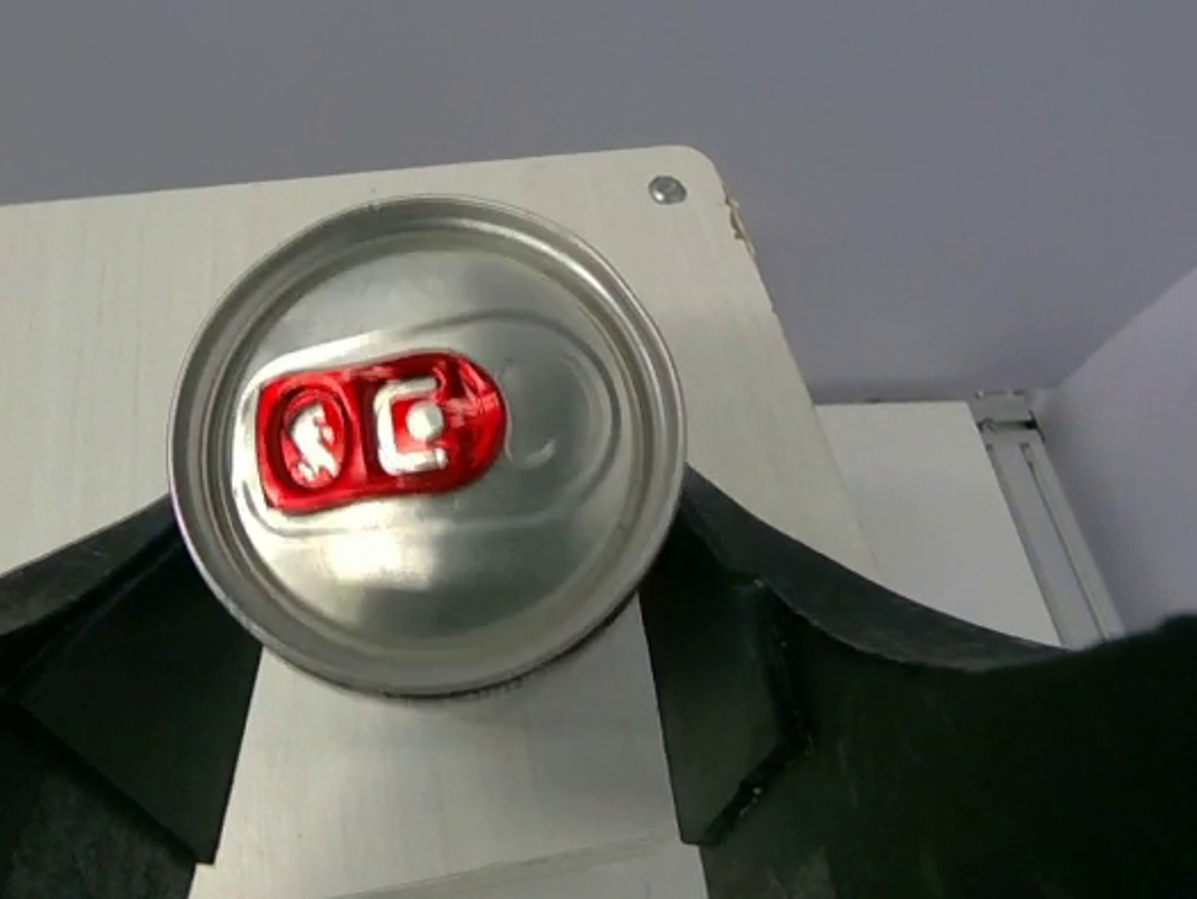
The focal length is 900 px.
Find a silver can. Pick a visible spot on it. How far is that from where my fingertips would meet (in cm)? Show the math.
Where the fingertips would meet: pixel (455, 459), depth: about 14.9 cm
Silver can: pixel (431, 422), depth: about 9.6 cm
Forward = object depth - fingertip depth = 9.6 - 14.9 = -5.3 cm
Right of the fingertips: about -0.1 cm
Down from the fingertips: about -1.1 cm
Straight-line distance = sqrt(forward^2 + right^2 + down^2) = sqrt((-5.3)^2 + (-0.1)^2 + (-1.1)^2) = 5.4 cm
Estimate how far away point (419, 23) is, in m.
0.37
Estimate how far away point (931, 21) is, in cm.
37.9
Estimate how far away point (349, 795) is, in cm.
19.2
